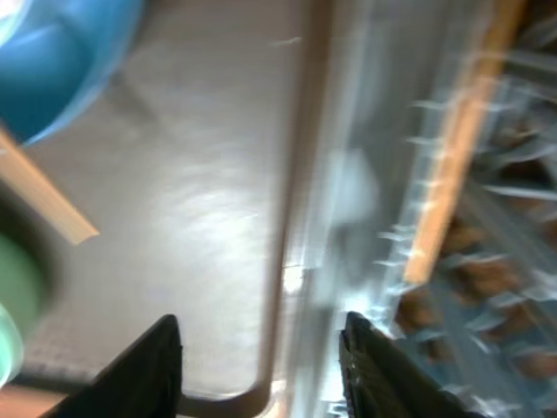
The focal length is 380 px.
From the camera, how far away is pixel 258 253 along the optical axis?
8.69 inches

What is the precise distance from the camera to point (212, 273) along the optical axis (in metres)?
0.230

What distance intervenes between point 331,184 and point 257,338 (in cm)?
12.1

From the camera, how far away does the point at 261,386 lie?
273 mm

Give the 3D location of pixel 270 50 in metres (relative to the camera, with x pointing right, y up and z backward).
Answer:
(-0.004, 0.072, -0.170)

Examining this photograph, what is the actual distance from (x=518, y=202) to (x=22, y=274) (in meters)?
0.283

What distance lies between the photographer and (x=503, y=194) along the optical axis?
0.180 meters

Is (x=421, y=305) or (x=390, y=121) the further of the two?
(x=421, y=305)

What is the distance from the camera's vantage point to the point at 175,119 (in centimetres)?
18.7

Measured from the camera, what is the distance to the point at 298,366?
25.8 centimetres

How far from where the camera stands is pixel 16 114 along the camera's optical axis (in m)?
0.163

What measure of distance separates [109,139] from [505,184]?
0.197 meters

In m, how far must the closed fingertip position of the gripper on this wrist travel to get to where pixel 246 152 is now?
0.117

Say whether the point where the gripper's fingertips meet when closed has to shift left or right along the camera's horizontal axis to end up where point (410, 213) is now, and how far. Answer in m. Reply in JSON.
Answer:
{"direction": "right", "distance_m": 0.071}

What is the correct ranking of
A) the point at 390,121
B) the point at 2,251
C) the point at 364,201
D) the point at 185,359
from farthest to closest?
the point at 185,359 > the point at 2,251 > the point at 364,201 > the point at 390,121

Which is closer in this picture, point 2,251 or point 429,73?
point 429,73

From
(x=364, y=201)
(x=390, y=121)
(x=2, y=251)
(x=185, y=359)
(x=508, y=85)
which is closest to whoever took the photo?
(x=508, y=85)

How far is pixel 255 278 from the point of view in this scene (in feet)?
0.751

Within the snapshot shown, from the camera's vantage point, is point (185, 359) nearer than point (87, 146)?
No

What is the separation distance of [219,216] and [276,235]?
34 millimetres

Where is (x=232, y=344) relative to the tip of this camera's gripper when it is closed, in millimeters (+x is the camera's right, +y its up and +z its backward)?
(-25, -58, -162)

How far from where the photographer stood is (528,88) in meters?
0.158

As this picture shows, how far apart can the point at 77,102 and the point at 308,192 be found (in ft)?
0.379

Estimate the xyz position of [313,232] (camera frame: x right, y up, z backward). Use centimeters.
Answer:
(1.9, -1.3, -21.1)

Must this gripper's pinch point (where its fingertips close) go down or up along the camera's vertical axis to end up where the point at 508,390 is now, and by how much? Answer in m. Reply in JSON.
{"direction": "down", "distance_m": 0.063}

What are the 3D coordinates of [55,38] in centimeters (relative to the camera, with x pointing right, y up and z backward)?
(-10.5, 8.0, -16.9)

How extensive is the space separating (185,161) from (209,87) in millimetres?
42
